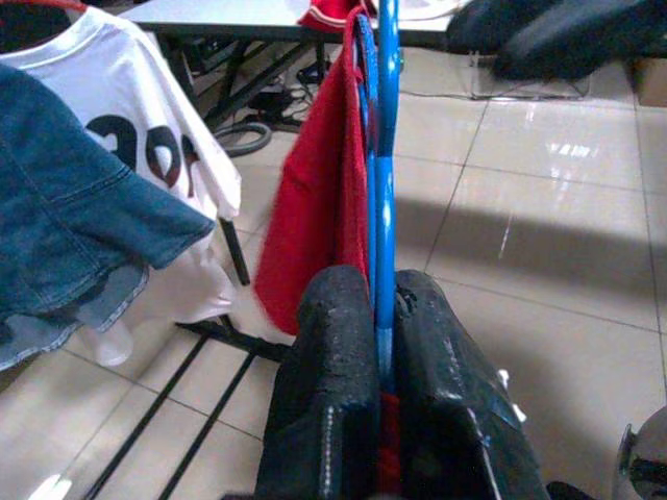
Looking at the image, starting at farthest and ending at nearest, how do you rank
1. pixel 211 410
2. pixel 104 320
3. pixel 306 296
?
pixel 211 410, pixel 104 320, pixel 306 296

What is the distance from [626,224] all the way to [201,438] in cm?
113.4

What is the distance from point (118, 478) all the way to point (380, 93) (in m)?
1.000

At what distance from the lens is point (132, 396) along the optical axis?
964mm

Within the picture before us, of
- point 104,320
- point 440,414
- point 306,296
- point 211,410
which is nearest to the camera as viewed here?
point 440,414

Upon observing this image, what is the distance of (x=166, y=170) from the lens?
58.6cm

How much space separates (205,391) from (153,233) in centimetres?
54.4

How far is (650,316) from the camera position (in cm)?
91.6

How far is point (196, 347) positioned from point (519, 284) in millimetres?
785

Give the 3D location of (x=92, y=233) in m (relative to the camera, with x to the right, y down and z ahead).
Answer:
(-0.275, -0.021, 0.474)

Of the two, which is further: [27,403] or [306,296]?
[27,403]

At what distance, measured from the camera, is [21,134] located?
1.308 feet

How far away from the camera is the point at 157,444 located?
0.873m

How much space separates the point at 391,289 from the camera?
7.9cm

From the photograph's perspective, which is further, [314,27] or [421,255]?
[421,255]

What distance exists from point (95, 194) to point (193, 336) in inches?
25.89

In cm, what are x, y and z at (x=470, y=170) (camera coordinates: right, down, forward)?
(41.0, -25.1, 128.5)

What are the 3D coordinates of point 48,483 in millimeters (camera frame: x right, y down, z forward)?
(-587, 471, 862)

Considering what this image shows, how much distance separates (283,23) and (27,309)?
47.7 centimetres

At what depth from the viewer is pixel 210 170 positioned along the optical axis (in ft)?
2.014

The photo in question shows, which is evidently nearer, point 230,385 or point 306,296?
point 306,296

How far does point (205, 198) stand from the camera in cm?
64.6

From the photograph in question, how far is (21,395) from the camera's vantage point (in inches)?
40.42
